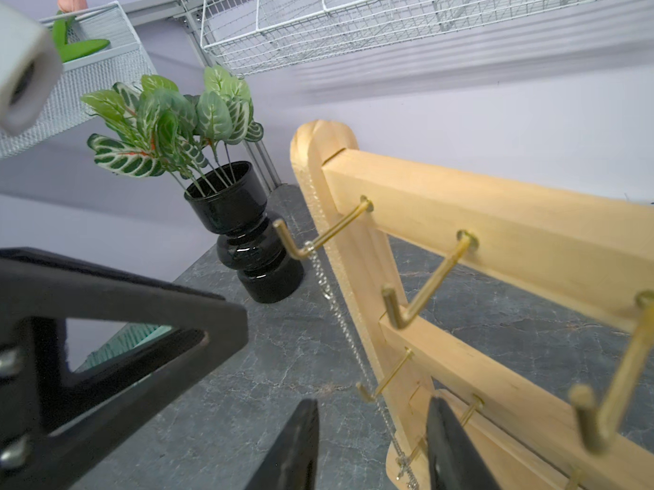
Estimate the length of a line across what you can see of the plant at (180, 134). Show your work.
True size ≈ 21.3 cm
Endpoints: (89, 147), (260, 124)
Size in the image = sqrt((260 - 89)^2 + (147 - 124)^2) = 173 px
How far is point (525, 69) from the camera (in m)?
0.419
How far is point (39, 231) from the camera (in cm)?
47.2
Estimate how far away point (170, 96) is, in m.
0.385
